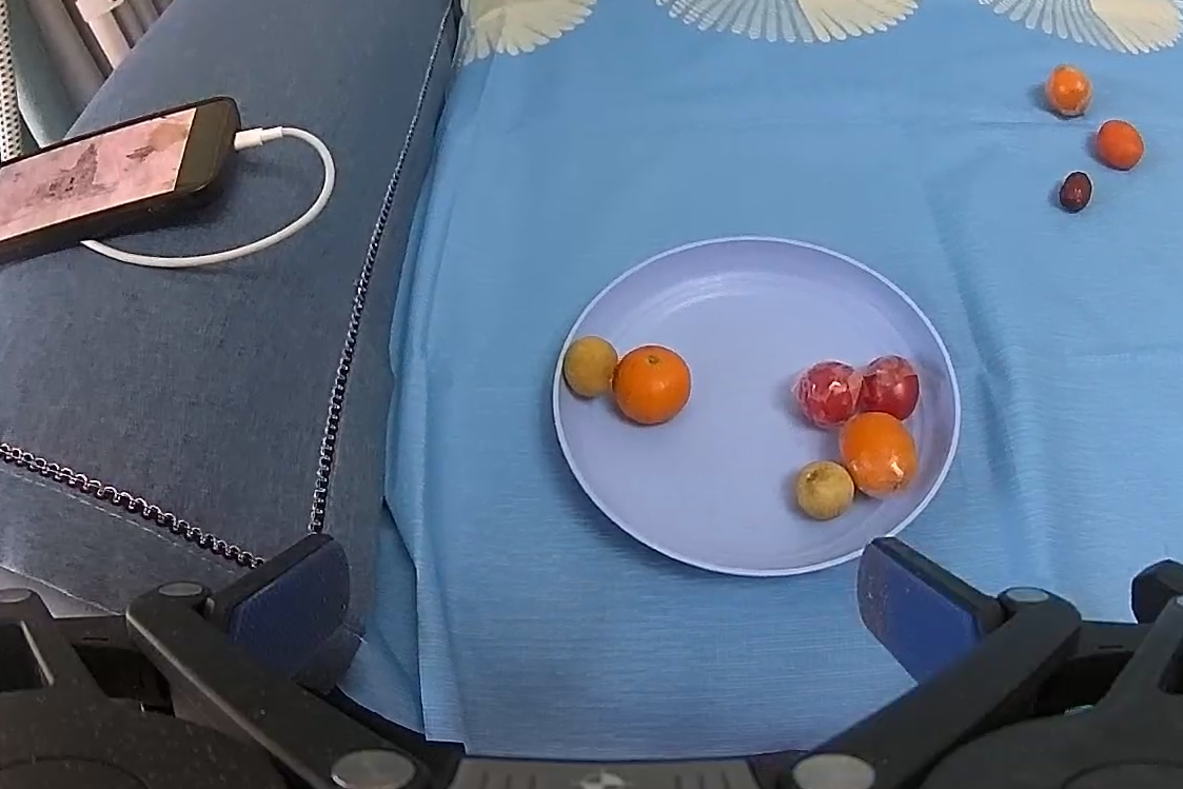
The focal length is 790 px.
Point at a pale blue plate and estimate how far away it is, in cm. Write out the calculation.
Position in the image: (716, 304)
Edge pixels: (553, 407), (960, 407)
Size in pixels = 960 - 553 = 407 px
True size ≈ 19.9 cm
Depth = focal length * true size / size in pixels = 790 * 19.9 / 407 = 38.6 cm
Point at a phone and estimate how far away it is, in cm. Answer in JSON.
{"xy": [89, 182], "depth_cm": 29.5}
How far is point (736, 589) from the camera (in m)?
0.33
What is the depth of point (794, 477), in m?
0.36
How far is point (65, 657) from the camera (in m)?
0.07
